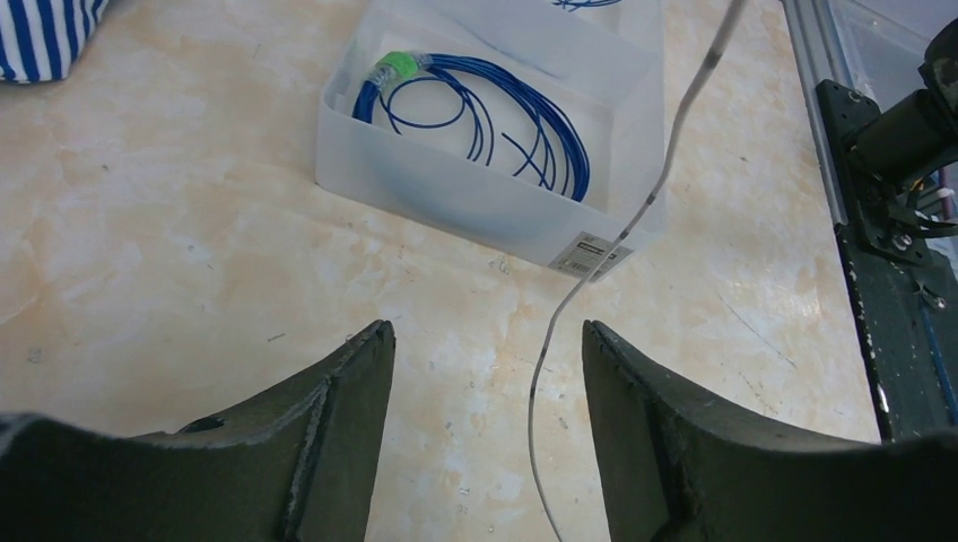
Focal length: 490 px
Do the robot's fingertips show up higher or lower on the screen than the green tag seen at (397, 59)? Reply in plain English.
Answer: In the camera image, the robot's fingertips appear lower than the green tag seen at (397, 59).
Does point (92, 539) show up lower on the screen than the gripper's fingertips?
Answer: Yes.
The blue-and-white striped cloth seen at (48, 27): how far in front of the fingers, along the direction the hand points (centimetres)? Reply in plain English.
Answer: The approach depth from the fingertips to the blue-and-white striped cloth seen at (48, 27) is about 14.1 cm.
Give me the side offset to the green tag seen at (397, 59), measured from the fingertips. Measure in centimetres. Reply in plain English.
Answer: Taken left-right from the claw, the green tag seen at (397, 59) is located 5.2 cm to the left.
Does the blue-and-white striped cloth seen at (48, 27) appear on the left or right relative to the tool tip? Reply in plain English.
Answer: To line up with the blue-and-white striped cloth seen at (48, 27), the gripper must shift left.
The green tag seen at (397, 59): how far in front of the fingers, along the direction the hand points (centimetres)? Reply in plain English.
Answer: The green tag seen at (397, 59) lies ahead of the gripper tips, along the gripper axis, by 19.4 cm.
